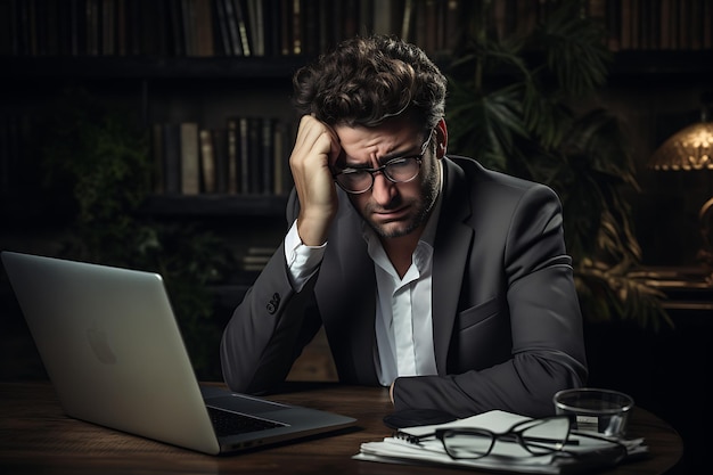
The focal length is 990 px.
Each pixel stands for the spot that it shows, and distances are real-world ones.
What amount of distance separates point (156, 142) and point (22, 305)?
2293 mm

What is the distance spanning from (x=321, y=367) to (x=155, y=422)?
224 cm

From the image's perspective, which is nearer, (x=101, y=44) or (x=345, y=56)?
(x=345, y=56)

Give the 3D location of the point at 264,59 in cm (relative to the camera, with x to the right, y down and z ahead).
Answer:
(-34, -66, 367)

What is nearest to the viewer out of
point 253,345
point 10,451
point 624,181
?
point 10,451

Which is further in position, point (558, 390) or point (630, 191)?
point (630, 191)

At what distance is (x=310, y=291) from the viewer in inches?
72.8

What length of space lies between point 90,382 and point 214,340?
222cm

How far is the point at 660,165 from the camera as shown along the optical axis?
11.1ft

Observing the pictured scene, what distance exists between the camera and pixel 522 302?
68.2 inches

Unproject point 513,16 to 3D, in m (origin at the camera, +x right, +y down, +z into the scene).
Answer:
(0.55, -0.78, 3.49)

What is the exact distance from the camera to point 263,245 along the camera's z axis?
4078 millimetres

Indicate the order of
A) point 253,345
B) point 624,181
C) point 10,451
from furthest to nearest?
1. point 624,181
2. point 253,345
3. point 10,451

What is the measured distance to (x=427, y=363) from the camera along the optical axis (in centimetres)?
194

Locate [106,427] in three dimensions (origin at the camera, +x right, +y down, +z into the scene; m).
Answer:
(-0.37, 0.28, 1.46)

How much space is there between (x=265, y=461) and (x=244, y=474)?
0.20ft

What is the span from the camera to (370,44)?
192 centimetres

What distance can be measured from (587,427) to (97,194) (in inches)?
104

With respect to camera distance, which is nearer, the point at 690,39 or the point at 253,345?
the point at 253,345

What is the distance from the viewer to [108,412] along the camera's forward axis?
4.68ft

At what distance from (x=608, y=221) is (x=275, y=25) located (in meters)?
1.41

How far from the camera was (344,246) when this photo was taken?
1962mm

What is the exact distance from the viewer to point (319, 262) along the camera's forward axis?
1830mm
